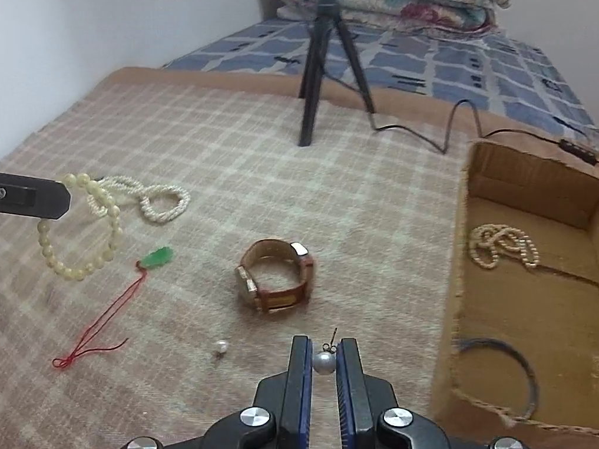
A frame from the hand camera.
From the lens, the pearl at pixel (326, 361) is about 4.5 in away.
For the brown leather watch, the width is 2.2 in.
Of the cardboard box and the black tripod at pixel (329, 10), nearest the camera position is the cardboard box.
